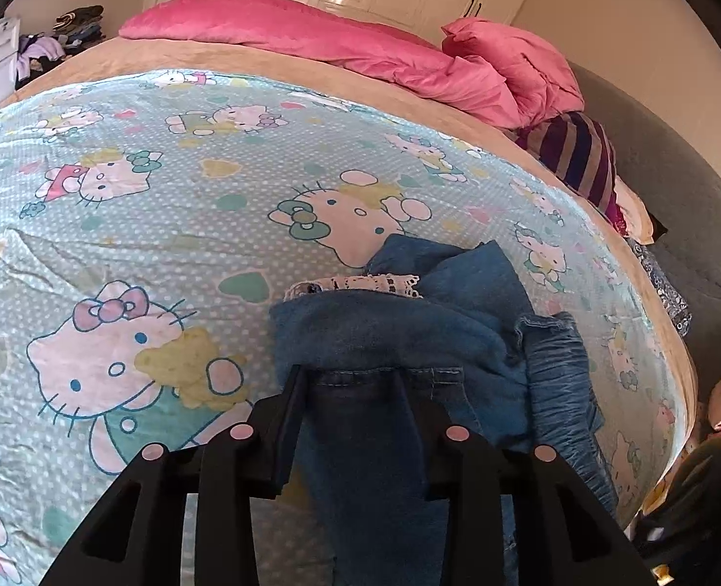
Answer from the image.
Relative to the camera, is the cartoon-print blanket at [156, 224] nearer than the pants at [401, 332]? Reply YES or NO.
NO
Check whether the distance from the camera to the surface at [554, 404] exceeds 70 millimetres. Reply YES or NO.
YES
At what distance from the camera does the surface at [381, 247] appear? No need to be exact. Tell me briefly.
The range from the camera to the surface at [381, 247] is 19 centimetres.
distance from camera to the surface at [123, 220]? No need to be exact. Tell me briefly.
Measured from the camera, the surface at [123, 220] is 15 centimetres away.
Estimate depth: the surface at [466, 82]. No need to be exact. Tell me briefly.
Looking through the camera, the surface at [466, 82] is about 61 centimetres away.
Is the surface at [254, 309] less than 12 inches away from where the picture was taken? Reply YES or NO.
YES
